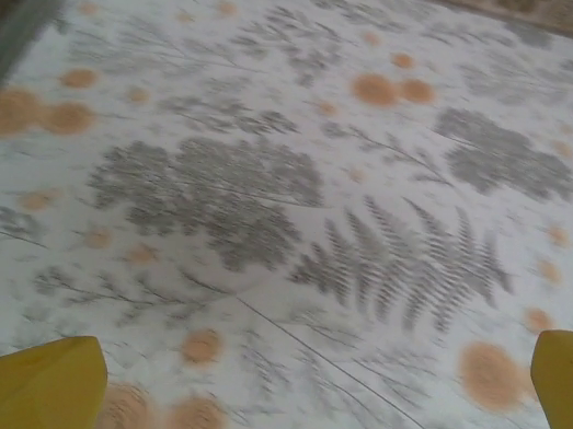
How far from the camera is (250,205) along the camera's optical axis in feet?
0.969

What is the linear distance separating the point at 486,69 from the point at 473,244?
8.01 inches

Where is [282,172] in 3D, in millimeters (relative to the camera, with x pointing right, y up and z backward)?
(-3, 31, -311)

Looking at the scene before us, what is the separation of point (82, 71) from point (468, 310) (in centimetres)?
33.1

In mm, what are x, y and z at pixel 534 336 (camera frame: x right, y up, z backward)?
(165, -82, -278)

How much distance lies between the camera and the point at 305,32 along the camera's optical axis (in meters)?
0.391

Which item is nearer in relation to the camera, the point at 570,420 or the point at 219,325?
the point at 570,420

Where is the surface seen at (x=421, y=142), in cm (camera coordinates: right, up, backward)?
(11.2, 5.9, -34.6)

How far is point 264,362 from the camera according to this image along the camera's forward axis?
247mm

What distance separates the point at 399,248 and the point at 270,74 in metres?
0.181

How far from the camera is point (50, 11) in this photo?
35.8cm

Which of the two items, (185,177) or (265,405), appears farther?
(185,177)

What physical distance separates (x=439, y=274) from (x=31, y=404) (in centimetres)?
26.2

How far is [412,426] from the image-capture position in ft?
0.792

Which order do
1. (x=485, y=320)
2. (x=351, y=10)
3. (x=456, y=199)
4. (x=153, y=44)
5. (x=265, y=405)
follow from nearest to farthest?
(x=265, y=405), (x=485, y=320), (x=456, y=199), (x=153, y=44), (x=351, y=10)

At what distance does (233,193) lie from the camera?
0.977ft

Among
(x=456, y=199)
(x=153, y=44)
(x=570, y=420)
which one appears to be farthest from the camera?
(x=153, y=44)

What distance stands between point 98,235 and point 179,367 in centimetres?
9.5

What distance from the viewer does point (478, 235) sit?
0.310 metres

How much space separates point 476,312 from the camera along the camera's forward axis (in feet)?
0.919

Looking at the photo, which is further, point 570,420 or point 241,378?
point 241,378

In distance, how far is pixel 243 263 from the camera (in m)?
0.274

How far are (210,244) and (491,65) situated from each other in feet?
1.095
